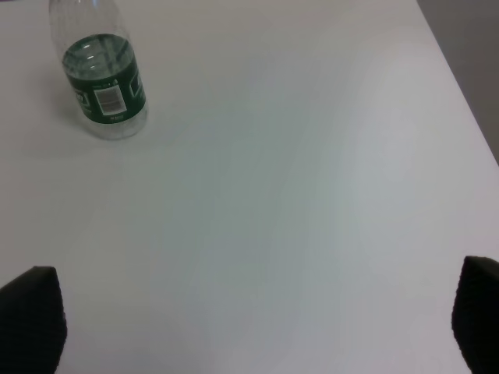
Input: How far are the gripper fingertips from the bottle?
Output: 0.32 m
